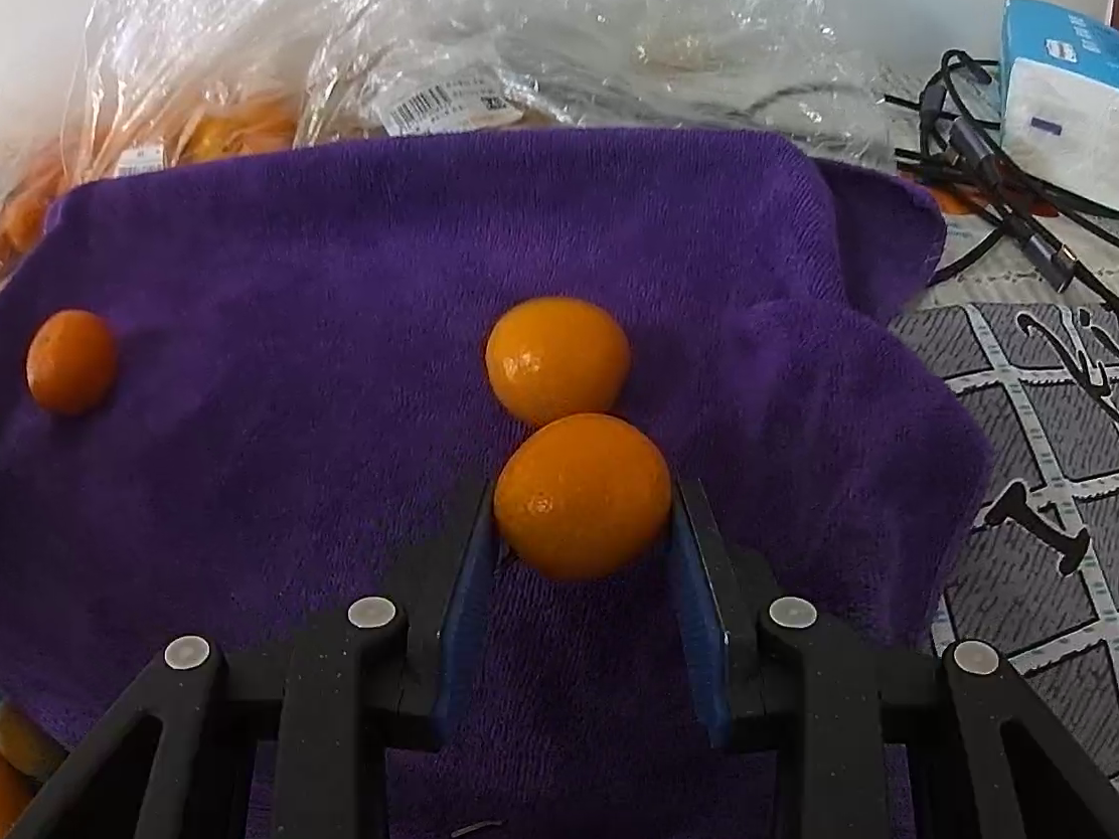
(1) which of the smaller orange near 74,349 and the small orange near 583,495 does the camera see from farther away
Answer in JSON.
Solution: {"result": "smaller orange"}
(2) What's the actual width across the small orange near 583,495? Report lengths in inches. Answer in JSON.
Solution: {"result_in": 1.2}
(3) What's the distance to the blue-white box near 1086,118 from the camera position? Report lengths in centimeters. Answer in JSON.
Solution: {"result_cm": 18.6}
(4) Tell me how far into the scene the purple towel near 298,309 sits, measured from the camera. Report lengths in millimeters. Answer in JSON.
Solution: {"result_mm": 198}
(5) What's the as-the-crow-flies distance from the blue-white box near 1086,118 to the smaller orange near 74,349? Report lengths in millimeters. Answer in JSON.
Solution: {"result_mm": 405}
